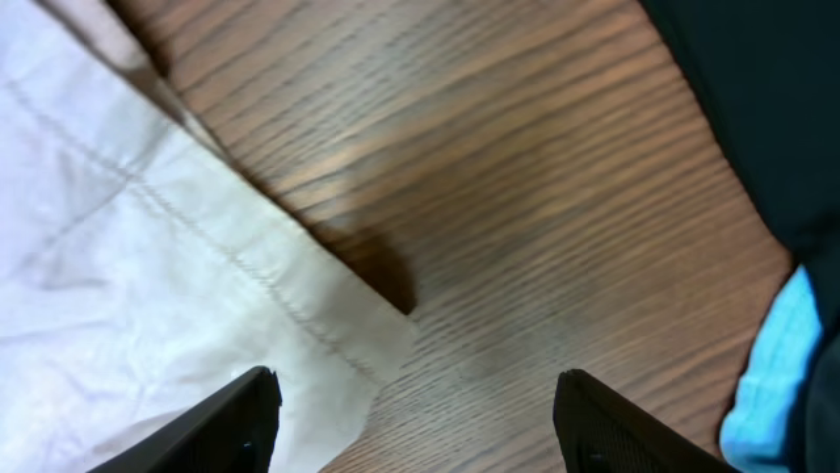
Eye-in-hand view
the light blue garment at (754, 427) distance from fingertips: 20.6 centimetres
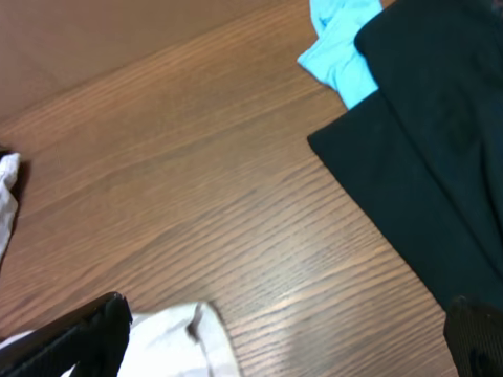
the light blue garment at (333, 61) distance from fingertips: 39.4 centimetres
